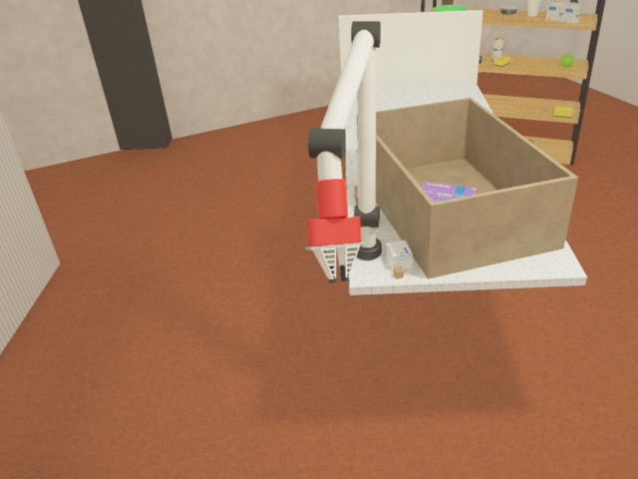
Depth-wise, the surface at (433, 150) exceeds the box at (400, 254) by 47 cm.
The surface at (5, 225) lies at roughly 238 cm from the camera.
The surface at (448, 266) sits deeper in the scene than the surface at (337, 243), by 38 cm.
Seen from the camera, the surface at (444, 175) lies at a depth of 194 cm.
